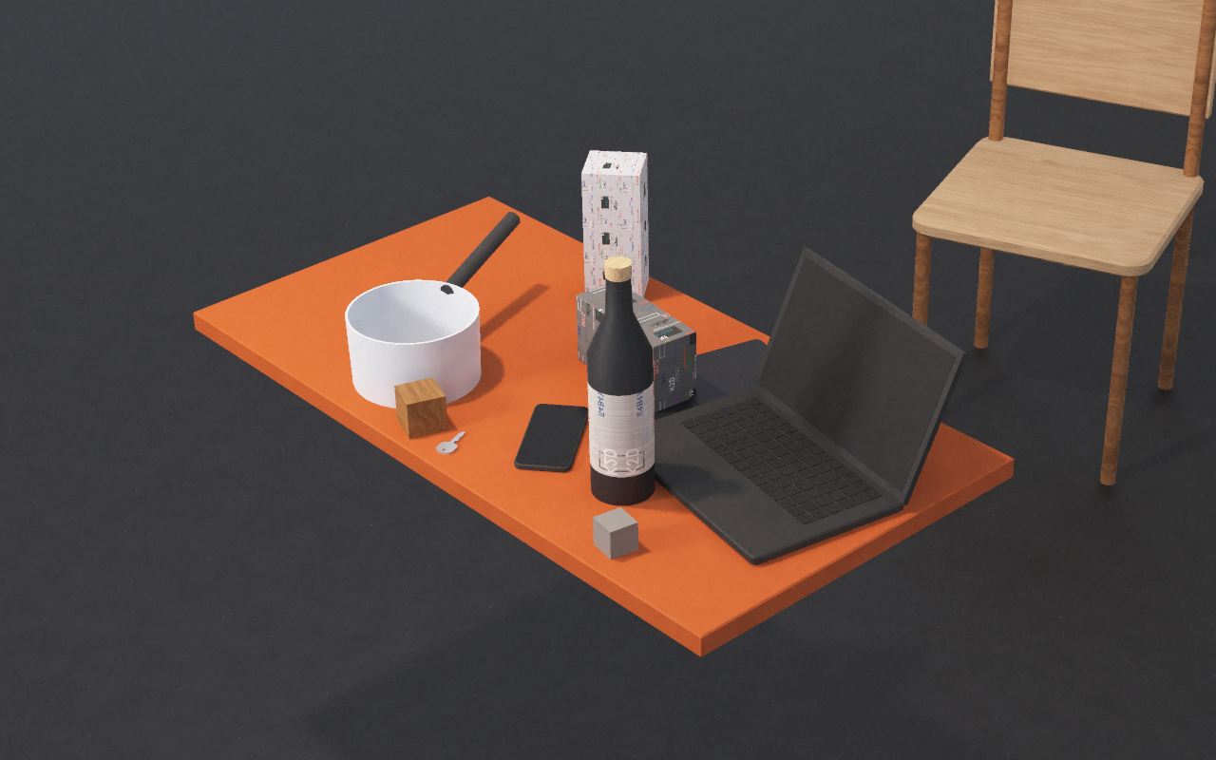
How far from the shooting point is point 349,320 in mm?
2860

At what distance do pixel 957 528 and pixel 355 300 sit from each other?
1.524m

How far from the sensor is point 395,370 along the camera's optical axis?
280.1 centimetres

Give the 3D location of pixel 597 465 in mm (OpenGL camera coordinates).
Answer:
(-13, -100, -2618)

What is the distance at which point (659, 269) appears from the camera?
4899mm

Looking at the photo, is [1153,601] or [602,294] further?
[1153,601]

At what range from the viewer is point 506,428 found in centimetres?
278.3

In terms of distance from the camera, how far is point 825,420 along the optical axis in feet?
8.912

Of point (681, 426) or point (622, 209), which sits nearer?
point (681, 426)

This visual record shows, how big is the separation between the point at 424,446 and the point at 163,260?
2384 millimetres

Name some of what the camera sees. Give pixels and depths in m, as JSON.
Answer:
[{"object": "box", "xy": [615, 215], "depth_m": 2.991}, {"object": "phone", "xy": [552, 438], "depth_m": 2.746}]

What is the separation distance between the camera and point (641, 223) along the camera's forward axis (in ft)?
9.856

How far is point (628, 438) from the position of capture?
2.583 metres

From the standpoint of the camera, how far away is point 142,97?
5777mm

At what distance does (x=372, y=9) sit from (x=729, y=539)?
4.004 metres

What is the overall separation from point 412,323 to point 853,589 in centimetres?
121.8

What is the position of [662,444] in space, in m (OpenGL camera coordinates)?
(0.066, -0.078, -2.720)

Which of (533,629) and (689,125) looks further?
(689,125)
